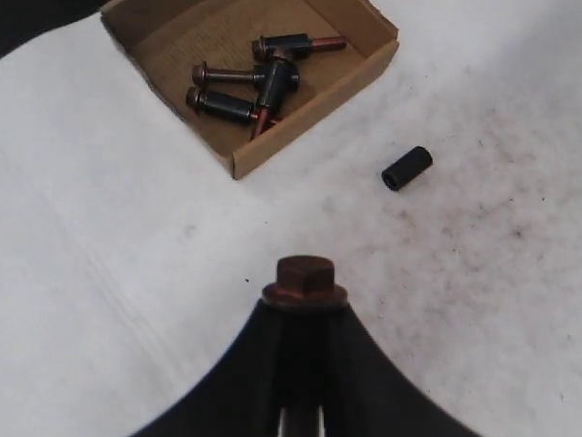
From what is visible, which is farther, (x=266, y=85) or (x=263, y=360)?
(x=266, y=85)

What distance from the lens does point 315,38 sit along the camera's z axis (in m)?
0.366

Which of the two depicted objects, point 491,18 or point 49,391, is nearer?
point 49,391

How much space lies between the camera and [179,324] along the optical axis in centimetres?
30.6

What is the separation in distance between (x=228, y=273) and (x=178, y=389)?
76mm

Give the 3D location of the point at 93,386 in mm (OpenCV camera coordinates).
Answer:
(-119, 101, 293)

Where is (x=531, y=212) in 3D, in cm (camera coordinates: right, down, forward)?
(17.4, -0.4, 34.2)

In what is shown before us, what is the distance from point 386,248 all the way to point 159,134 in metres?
0.185

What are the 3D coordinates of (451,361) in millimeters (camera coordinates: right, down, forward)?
(102, 91, 306)

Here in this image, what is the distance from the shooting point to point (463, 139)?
1.176ft

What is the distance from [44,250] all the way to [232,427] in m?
0.296

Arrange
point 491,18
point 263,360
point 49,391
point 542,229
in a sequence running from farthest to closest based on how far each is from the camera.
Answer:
point 491,18 > point 542,229 > point 49,391 > point 263,360

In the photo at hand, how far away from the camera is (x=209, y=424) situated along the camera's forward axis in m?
0.067

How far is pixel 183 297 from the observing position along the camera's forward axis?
31.2 cm

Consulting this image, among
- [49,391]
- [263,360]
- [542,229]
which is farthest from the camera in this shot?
[542,229]

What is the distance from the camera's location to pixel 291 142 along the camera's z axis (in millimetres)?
351

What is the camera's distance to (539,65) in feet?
1.254

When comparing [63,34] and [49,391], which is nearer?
[49,391]

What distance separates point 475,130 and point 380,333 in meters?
0.173

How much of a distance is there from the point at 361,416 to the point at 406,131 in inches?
12.29

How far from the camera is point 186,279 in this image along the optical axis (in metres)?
0.316

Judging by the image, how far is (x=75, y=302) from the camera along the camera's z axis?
12.13 inches

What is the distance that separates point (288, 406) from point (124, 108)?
30.1cm
